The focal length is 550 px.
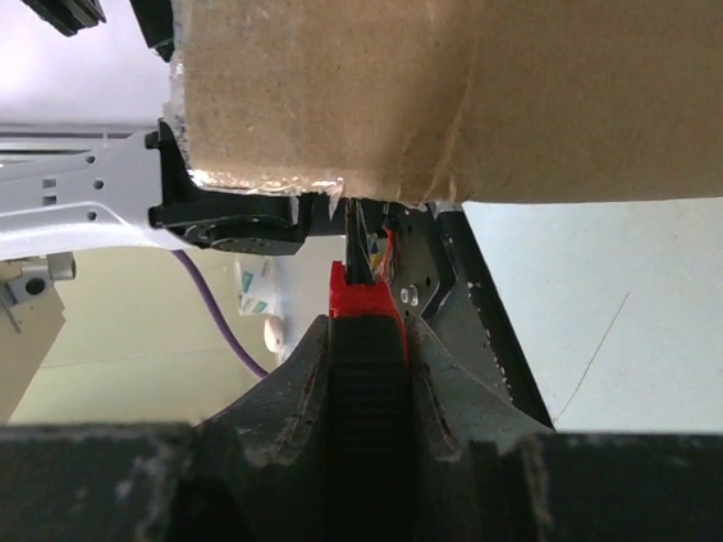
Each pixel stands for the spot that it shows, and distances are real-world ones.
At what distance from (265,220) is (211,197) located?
3.3cm

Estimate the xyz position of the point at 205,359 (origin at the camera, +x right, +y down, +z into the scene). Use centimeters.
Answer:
(-49.8, 28.3, 177.6)

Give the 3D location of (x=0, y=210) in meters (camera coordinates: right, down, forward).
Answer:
(-0.210, -0.035, 0.321)

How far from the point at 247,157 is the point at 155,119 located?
65.7cm

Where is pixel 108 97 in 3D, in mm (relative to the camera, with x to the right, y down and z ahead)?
(-296, -203, 642)

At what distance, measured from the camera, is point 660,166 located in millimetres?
102

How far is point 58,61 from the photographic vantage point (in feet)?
1.933

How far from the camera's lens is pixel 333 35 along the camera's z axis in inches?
3.41

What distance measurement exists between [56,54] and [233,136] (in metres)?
0.612

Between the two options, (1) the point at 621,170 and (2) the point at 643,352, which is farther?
(2) the point at 643,352

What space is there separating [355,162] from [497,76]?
2.7cm

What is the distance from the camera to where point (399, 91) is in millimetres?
88

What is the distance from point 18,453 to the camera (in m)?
0.036

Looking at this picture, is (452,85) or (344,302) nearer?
(452,85)

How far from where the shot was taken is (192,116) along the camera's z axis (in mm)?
94

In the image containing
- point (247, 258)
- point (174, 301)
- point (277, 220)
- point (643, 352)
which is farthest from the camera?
point (174, 301)

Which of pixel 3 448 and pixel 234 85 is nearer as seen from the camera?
pixel 3 448

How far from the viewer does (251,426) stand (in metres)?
0.078

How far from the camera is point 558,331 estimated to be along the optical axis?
0.783 ft

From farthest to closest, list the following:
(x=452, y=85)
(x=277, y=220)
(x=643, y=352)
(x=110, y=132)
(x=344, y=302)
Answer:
1. (x=110, y=132)
2. (x=277, y=220)
3. (x=643, y=352)
4. (x=344, y=302)
5. (x=452, y=85)

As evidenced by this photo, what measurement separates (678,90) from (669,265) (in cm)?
10.1

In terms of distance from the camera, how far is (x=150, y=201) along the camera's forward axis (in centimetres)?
31.8

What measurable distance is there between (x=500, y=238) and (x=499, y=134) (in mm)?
191
